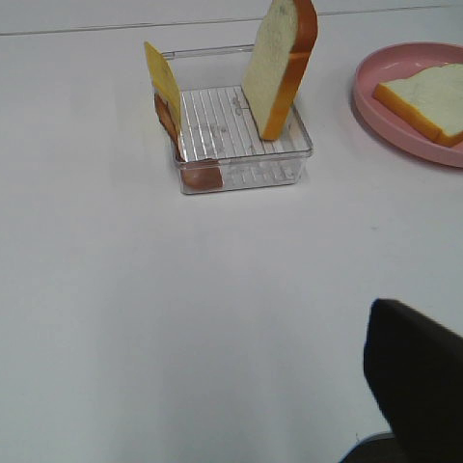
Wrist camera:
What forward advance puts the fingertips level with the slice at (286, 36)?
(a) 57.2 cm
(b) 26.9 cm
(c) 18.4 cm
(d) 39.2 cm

(d)

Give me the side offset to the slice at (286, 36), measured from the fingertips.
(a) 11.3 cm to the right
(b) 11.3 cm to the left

(a)

